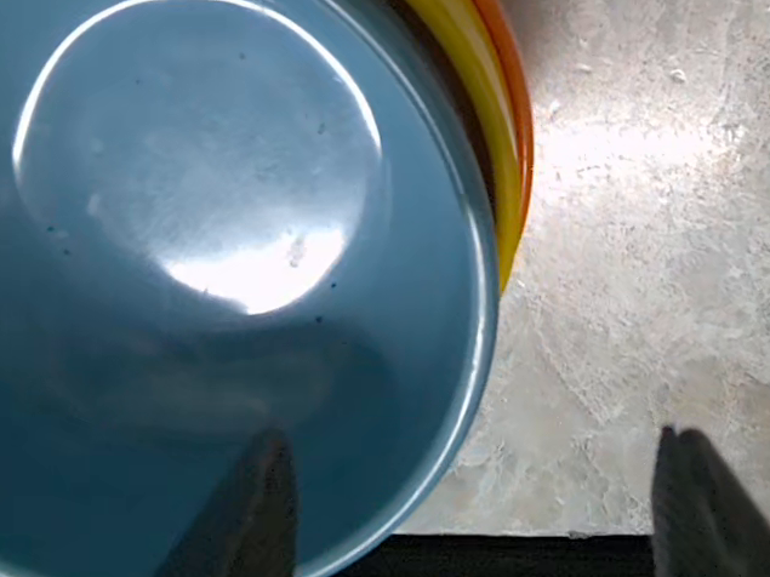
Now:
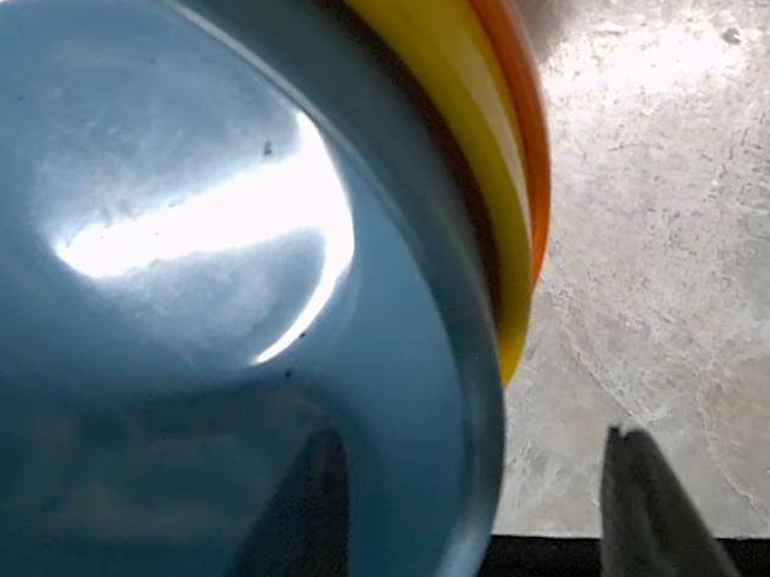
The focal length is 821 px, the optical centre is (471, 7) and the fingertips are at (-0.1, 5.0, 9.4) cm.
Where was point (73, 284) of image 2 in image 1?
[158, 236]
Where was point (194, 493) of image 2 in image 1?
[242, 404]
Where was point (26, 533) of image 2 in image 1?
[117, 426]
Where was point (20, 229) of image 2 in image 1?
[120, 190]
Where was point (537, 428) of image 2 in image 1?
[511, 426]
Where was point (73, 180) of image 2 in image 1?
[169, 150]
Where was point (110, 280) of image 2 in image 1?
[189, 234]
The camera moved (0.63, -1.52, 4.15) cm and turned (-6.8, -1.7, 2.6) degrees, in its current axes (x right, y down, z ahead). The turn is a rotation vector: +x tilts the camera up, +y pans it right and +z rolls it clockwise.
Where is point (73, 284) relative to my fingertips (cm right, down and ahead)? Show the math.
Same point in image 1: (158, 236)
Lens distortion: small
With the camera's turn undone = (158, 236) rotated by (6.8, 1.7, -2.6) degrees = (201, 145)
Parallax in y = 145 - 284 = -139 px
Pixels from centre = 145 - 7 = 138 px
Depth = (focal length · move down - pixels from centre · move ahead) / parallax = (821 · (-1.52) - 138 · 4.15) / (-139) = (-1247.92 - 572.7) / (-139) = -1820.62 / (-139) = 13.1 cm
Right of the camera ≈ -6.4 cm
Down from the camera ≈ 4.2 cm
From the fingertips = (right, down, depth) - fingertips = (-6.4, 4.2, 13.1) - (-0.1, 5.0, 9.4) = (-6.3, -0.8, 3.7) cm
Between the fingers? no
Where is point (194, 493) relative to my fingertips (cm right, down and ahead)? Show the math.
Same point in image 1: (242, 404)
Lens distortion: small
With the camera's turn undone = (242, 404) rotated by (6.8, 1.7, -2.6) degrees = (293, 296)
Parallax in y = 296 - 493 = -197 px
Pixels from centre = 296 - 7 = 289 px
Depth = (focal length · move down - pixels from centre · move ahead) / parallax = (821 · (-1.52) - 289 · 4.15) / (-197) = (-1247.92 - 1199.35) / (-197) = -2447.27 / (-197) = 12.4 cm
Right of the camera ≈ -4.2 cm
Down from the camera ≈ 6.9 cm
From the fingertips = (right, down, depth) - fingertips = (-4.2, 6.9, 12.4) - (-0.1, 5.0, 9.4) = (-4.1, 1.9, 3.0) cm
Between the fingers? no
